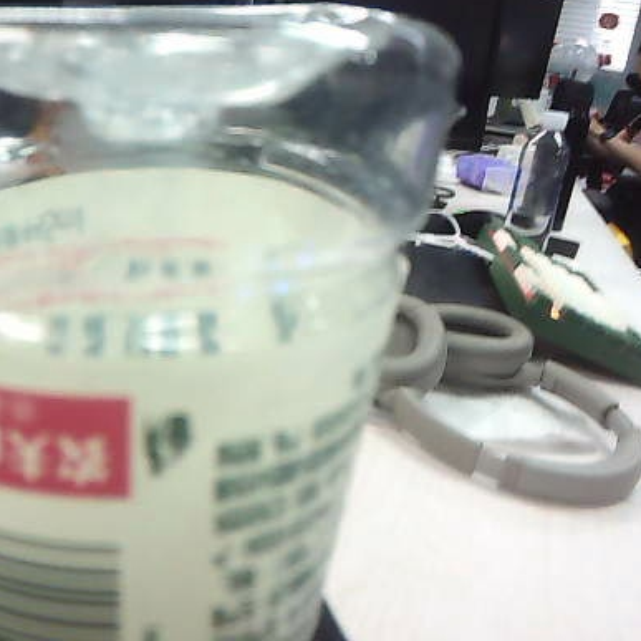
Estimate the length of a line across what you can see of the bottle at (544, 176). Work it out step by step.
Actual size ~ 5.7 cm
Edge pixels: (519, 170), (562, 181)
Size in pixels = sqrt((562 - 519)**2 + (181 - 170)**2) = 44 px
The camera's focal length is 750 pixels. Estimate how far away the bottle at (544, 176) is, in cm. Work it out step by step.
Depth = focal length * actual size / size in pixels = 750 * 5.7 / 44 = 97.2 cm
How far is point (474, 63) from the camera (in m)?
1.38
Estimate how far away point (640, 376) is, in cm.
64.9
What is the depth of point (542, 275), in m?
0.76
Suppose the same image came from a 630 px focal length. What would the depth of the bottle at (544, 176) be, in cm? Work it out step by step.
Depth = focal length * actual size / size in pixels = 630 * 5.7 / 44 = 81.6 cm
